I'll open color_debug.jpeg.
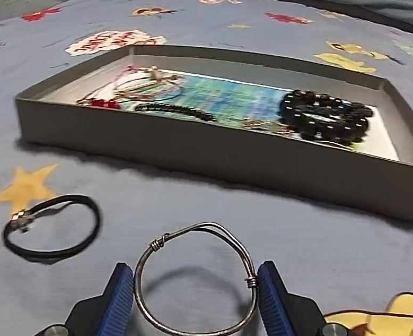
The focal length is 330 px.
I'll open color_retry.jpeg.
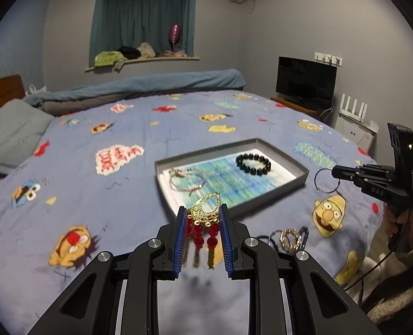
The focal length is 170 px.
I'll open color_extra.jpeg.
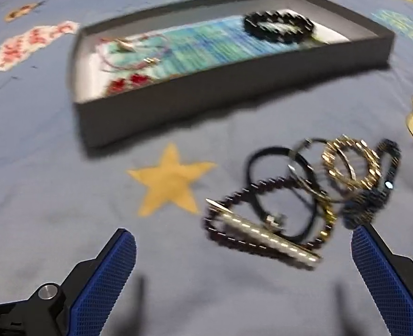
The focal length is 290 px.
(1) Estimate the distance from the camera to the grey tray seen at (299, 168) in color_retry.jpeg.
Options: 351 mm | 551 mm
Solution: 351 mm
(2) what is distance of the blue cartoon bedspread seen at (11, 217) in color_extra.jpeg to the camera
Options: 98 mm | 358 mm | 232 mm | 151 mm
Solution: 151 mm
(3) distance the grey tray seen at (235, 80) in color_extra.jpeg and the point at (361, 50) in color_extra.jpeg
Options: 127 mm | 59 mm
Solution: 127 mm
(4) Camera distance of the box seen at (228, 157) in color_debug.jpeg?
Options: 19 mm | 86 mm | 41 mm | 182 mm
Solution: 182 mm
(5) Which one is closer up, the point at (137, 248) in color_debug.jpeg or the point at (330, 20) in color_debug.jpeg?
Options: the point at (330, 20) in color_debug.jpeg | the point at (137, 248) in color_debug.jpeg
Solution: the point at (137, 248) in color_debug.jpeg
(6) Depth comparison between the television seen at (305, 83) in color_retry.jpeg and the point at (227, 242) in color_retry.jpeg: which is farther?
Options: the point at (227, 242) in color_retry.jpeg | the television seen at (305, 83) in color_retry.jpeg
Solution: the television seen at (305, 83) in color_retry.jpeg
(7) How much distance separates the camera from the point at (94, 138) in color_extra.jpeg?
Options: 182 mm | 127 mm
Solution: 182 mm
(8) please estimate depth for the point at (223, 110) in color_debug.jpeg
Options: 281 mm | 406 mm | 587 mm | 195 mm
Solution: 281 mm
